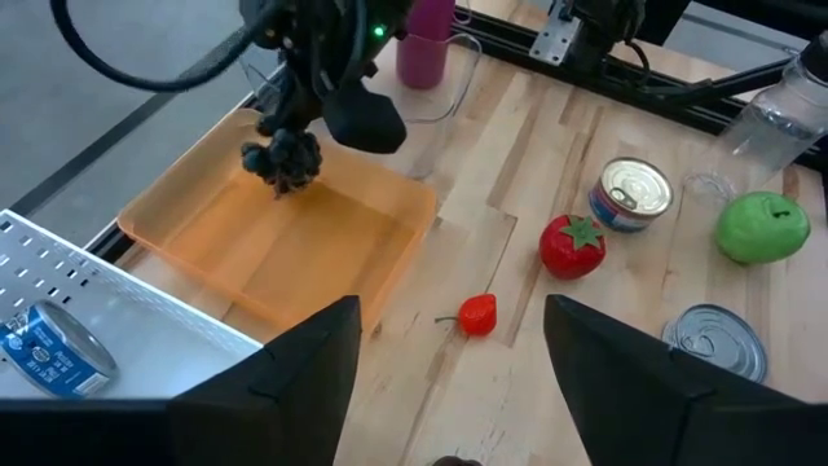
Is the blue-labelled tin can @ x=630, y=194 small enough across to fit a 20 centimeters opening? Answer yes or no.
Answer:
Yes
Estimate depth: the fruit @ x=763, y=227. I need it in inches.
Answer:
About 17.4 inches
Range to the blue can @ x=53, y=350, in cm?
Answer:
About 30.2 centimeters
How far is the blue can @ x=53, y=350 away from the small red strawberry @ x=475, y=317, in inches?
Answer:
About 13.2 inches
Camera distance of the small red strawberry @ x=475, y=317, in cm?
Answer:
About 39.7 centimeters
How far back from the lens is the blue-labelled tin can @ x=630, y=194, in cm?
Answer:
About 48.1 centimeters
